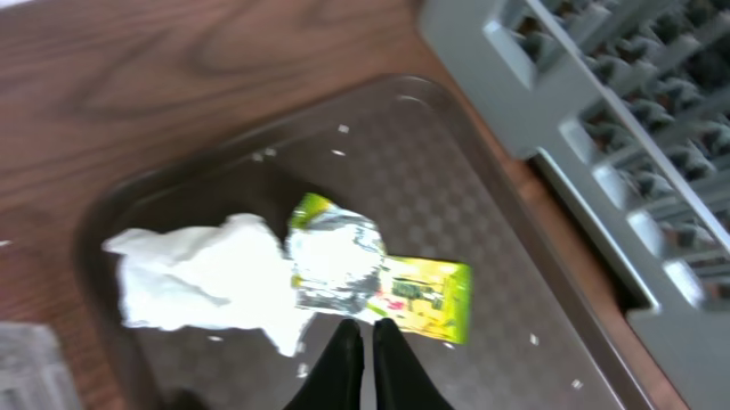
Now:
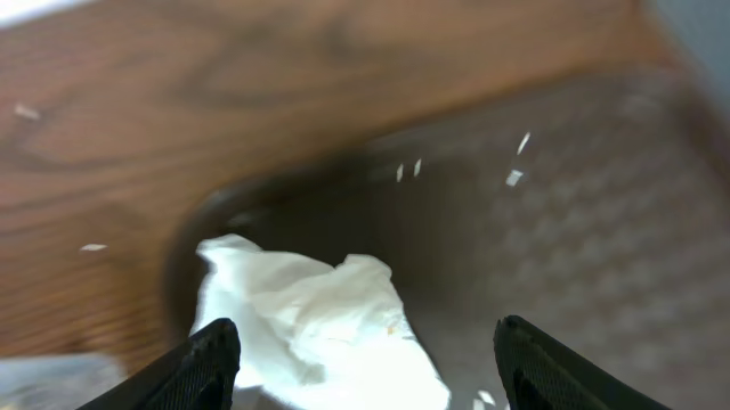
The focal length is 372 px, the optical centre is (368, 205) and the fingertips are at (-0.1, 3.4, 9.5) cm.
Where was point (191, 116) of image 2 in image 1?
[79, 128]
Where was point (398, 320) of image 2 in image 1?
[274, 250]
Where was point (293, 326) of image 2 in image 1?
[199, 275]
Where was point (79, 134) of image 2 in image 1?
out of view
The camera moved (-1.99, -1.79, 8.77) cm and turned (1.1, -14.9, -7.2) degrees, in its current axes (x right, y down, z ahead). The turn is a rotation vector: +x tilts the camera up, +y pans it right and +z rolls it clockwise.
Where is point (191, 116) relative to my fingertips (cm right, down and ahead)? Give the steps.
In image 1: (79, 128)
Lens distortion: small, but the point shifts too little to triangulate reliably
Depth by eye ≈ 21.3 cm
Right of the camera = (x − centre x) × depth / focal length = (191 − 368) × 21.3 / 372 = -10.1 cm
Down from the camera = (y − centre y) × depth / focal length = (116 − 205) × 21.3 / 372 = -5.1 cm
From the fingertips = (right, down, depth) − fingertips = (-10.1, -5.1, 21.3) − (-0.1, 3.4, 9.5) = (-10.0, -8.5, 11.8) cm
Would closing now pinch that exact spot? no
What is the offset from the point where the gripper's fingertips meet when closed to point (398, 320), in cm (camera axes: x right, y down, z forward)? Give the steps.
In image 1: (274, 250)
Lens distortion: small
With the camera's turn undone = (274, 250) rotated by (-1.1, 14.9, 7.2) degrees = (367, 250)
Shift in y = 250 − 320 = -70 px
Pixels from centre = 250 − 205 = 45 px
Depth = (focal length × move down − pixels from centre × move ahead) / shift = (372 × (-1.79) − 45 × 8.77) / (-70) = (-665.88 − 394.65) / (-70) = -1060.53 / (-70) = 15.2 cm
Right of the camera = (x − centre x) × depth / focal length = (398 − 368) × 15.2 / 372 = 1.2 cm
Down from the camera = (y − centre y) × depth / focal length = (320 − 205) × 15.2 / 372 = 4.7 cm
From the fingertips = (right, down, depth) − fingertips = (1.2, 4.7, 15.2) − (-0.1, 3.4, 9.5) = (1.3, 1.3, 5.7) cm
Would closing now pinch that exact spot? no
